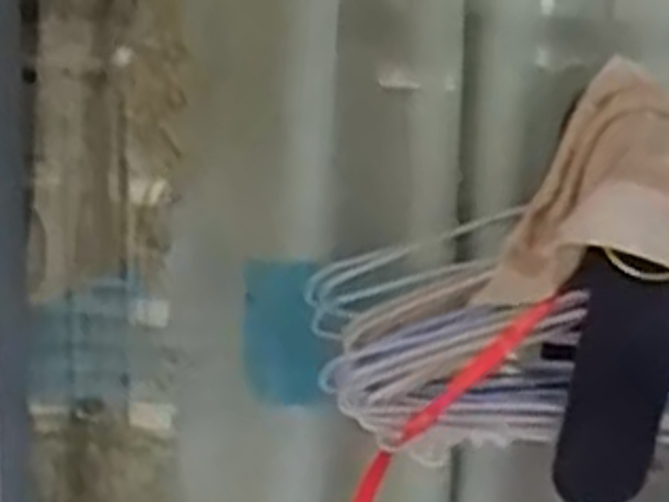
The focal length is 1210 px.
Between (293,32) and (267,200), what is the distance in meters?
0.171

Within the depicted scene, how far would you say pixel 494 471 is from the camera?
973 millimetres

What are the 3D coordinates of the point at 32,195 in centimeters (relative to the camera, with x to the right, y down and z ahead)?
(-26.1, -4.8, 104.0)

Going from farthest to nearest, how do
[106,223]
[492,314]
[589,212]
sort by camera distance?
[106,223] → [492,314] → [589,212]

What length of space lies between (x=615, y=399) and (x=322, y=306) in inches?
8.82

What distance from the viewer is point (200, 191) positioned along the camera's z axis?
3.684ft

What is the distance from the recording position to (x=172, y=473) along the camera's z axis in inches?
44.13

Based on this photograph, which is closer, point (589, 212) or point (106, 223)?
point (589, 212)

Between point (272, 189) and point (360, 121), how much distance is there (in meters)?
0.311

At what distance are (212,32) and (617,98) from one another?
0.361m

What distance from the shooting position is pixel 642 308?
0.802 meters

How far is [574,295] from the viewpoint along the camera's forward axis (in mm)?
813

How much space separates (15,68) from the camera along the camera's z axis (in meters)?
0.998

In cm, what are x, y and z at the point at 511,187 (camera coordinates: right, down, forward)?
(15.2, -5.5, 105.1)

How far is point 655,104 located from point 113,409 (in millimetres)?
538

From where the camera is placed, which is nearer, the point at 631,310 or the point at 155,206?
the point at 631,310

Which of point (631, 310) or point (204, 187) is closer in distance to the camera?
point (631, 310)

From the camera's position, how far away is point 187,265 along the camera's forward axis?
1.168 meters

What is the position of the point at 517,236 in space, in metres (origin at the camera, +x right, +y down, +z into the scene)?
(0.133, -0.011, 0.889)

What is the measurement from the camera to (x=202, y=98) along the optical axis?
1074 mm

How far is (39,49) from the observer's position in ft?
3.367

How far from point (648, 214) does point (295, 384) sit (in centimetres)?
38.9

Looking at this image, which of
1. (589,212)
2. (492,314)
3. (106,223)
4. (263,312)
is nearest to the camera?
(589,212)
